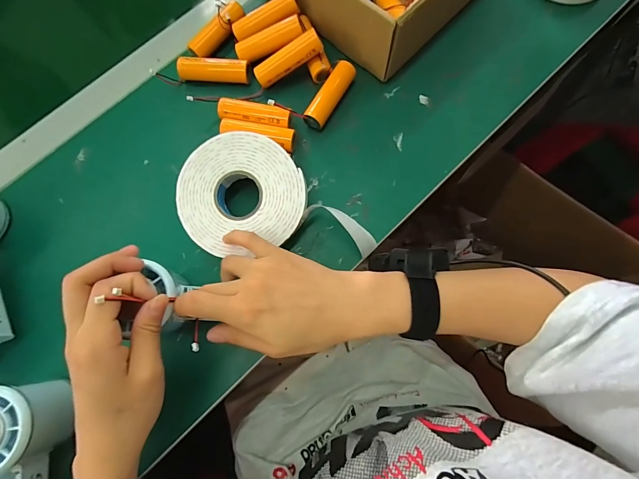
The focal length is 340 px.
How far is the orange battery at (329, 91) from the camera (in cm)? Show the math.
Endpoints: (349, 61), (308, 126)
Real size ≈ 7.6 cm
Apparent size = √((349 − 308)² + (126 − 61)²) = 77 px
Depth = focal length × real size ÷ apparent size = 340 × 7.6 ÷ 77 = 33.6 cm
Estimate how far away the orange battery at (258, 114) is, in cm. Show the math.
Endpoints: (217, 107), (290, 117)
Real size ≈ 7.3 cm
Apparent size = √((290 − 217)² + (117 − 107)²) = 74 px
Depth = focal length × real size ÷ apparent size = 340 × 7.3 ÷ 74 = 33.5 cm
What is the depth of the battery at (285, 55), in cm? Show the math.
Endpoints: (256, 79), (319, 38)
Real size ≈ 7.4 cm
Apparent size = √((319 − 256)² + (79 − 38)²) = 75 px
Depth = focal length × real size ÷ apparent size = 340 × 7.4 ÷ 75 = 33.5 cm
